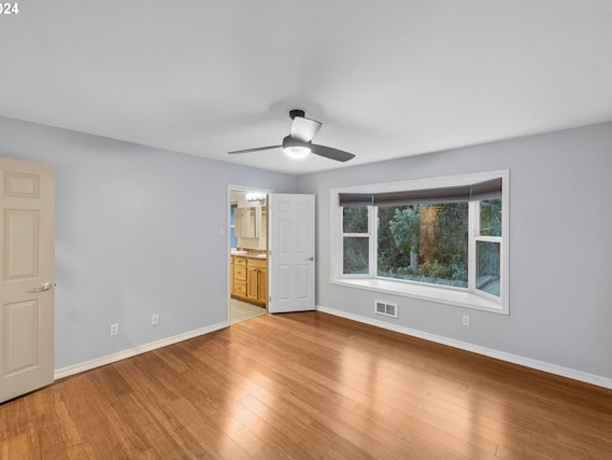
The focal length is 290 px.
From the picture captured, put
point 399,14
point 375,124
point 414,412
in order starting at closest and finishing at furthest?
point 399,14 → point 414,412 → point 375,124

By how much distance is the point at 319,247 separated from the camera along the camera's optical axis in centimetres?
492

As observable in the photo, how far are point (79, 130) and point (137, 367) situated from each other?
2.47 meters

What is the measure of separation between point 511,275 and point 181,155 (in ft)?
13.6

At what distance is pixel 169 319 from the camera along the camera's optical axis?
3.65 metres

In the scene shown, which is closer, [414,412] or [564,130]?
[414,412]

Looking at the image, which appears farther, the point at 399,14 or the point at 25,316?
the point at 25,316

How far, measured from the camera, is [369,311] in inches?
168

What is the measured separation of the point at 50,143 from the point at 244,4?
2635 mm

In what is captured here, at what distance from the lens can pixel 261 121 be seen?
2.60 m

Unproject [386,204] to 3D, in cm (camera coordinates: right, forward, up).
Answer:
(124, 432, 39)

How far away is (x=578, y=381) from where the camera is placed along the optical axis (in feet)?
8.55

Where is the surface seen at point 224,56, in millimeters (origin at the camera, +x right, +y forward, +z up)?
(-459, 1636, 981)

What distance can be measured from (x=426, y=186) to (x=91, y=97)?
366cm

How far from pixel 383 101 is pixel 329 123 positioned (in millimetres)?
589

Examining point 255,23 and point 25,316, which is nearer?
point 255,23

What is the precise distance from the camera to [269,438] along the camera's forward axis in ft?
6.44

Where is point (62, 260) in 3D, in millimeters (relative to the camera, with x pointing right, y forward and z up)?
(-2348, 2846, -292)

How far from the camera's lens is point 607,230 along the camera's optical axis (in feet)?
8.19

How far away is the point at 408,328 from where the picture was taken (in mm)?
3854

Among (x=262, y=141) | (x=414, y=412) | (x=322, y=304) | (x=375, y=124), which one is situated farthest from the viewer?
(x=322, y=304)

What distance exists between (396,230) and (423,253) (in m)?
0.54

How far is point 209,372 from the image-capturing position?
290 centimetres
